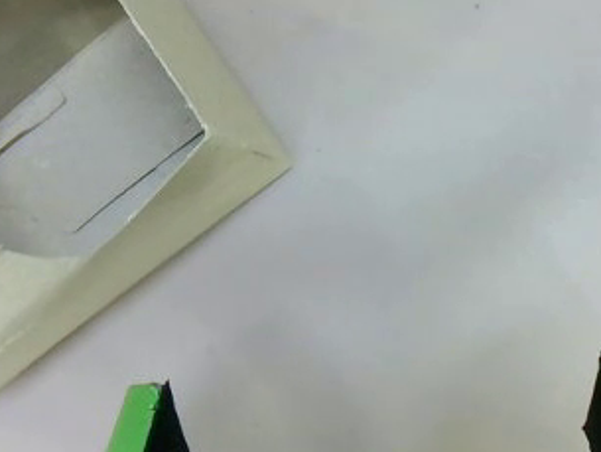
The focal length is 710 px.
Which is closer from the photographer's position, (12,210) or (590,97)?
(590,97)

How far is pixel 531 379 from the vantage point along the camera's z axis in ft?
0.749

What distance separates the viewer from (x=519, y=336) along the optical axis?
0.230m

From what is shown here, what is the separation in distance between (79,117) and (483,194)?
0.152 metres

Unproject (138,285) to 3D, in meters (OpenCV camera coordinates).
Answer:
(-0.059, 0.022, 0.256)

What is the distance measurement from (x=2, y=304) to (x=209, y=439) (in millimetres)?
98

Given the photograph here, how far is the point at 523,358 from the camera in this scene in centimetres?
22.9

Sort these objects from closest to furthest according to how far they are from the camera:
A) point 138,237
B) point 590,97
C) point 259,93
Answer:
point 138,237
point 590,97
point 259,93

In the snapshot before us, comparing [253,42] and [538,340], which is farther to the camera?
[253,42]

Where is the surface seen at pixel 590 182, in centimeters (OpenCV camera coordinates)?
(9.7, -1.4, 22.7)

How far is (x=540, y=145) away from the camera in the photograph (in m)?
0.230

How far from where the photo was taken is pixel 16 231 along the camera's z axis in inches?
10.51

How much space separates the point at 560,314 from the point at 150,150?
15.5 centimetres

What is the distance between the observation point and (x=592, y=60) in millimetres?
228

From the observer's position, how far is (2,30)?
0.716 feet

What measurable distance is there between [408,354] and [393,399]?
0.017m

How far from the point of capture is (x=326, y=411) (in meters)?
0.241

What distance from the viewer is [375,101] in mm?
242

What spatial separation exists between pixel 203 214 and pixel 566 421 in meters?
0.139

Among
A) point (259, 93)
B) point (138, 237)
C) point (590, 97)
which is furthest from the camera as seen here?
point (259, 93)

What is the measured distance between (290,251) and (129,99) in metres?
0.083

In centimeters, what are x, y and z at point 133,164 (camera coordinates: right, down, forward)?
(-6.2, -2.2, 25.8)
